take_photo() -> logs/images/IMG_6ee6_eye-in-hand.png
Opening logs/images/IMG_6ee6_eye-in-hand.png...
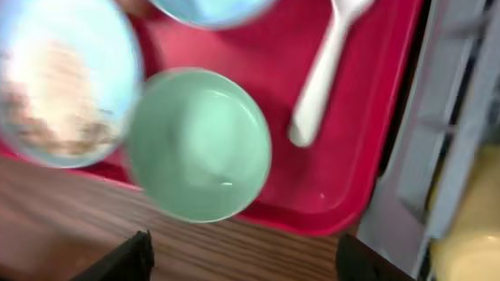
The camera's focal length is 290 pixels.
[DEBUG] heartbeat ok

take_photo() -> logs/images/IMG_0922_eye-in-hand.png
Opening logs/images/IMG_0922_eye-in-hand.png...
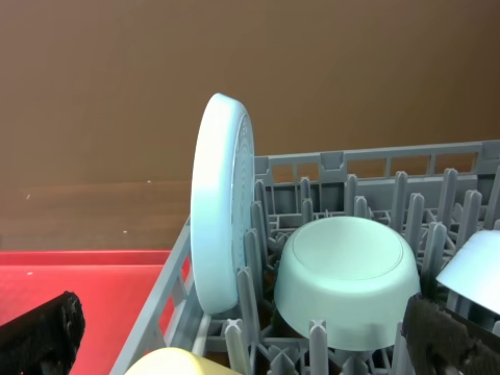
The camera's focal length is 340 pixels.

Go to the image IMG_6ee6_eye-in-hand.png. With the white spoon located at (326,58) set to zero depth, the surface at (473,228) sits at -94 millimeters.
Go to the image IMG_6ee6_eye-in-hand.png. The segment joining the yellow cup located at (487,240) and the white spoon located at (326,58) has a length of 155 millimeters.
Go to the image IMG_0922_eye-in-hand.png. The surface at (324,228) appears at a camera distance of 283 millimeters.
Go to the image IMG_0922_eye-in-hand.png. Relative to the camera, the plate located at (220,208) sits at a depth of 202 millimeters.
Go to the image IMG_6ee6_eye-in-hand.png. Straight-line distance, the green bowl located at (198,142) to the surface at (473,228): 204 millimeters.
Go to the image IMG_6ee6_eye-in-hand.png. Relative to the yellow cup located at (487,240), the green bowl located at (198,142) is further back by 134 millimeters.
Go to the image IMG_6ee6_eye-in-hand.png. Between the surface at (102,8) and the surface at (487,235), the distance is 321 millimeters.
